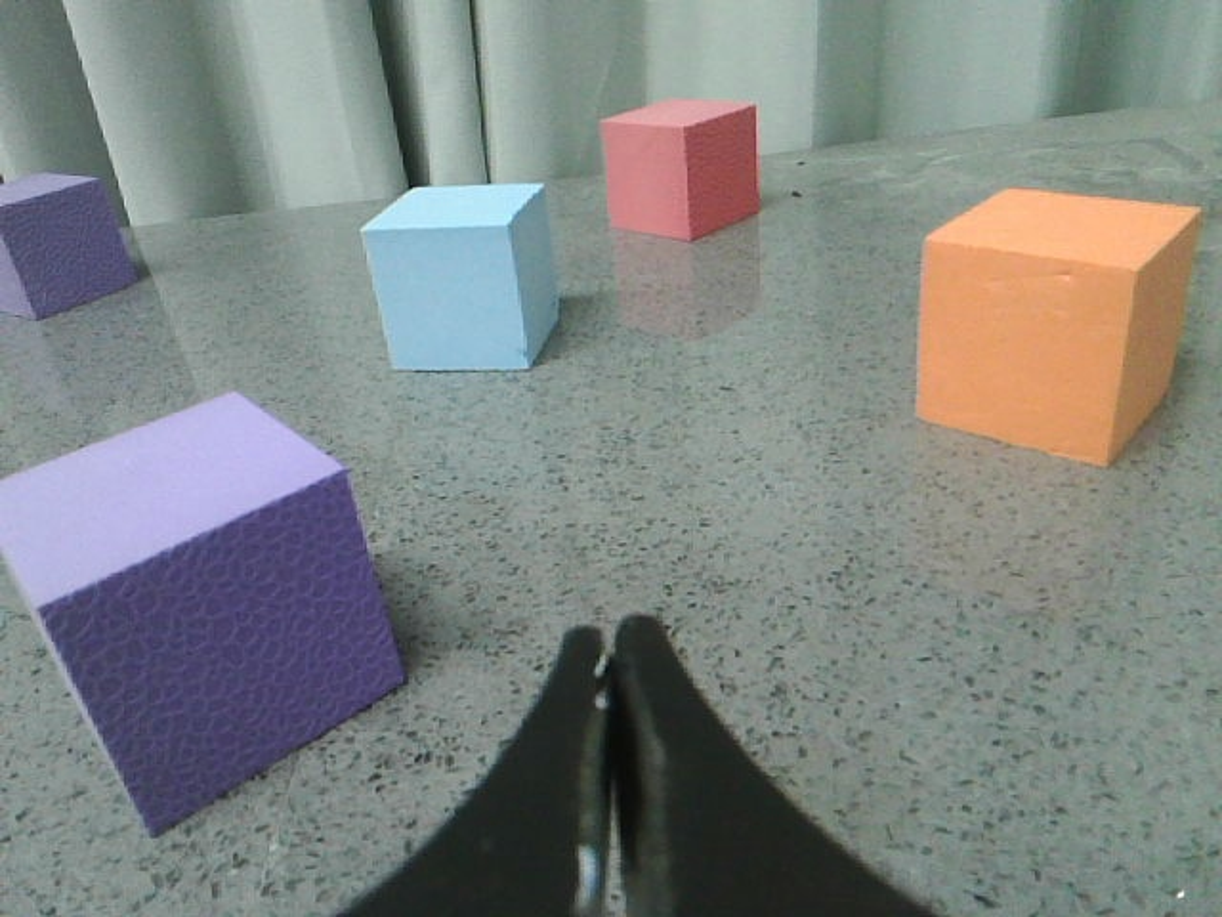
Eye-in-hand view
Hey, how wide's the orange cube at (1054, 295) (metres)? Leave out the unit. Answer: 0.08
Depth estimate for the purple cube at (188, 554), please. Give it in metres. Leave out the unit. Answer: 0.18
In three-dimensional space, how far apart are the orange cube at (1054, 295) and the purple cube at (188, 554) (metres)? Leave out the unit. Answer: 0.23
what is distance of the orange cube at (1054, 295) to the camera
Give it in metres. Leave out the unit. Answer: 0.26
